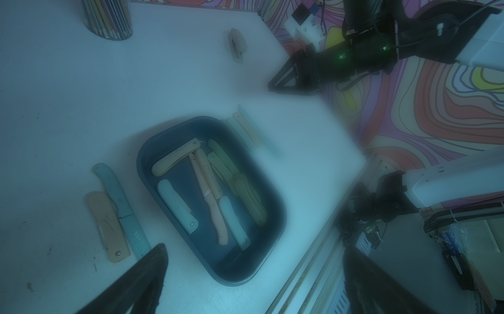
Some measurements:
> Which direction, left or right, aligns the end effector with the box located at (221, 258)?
Left
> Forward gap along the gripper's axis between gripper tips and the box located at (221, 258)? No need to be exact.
~12 centimeters
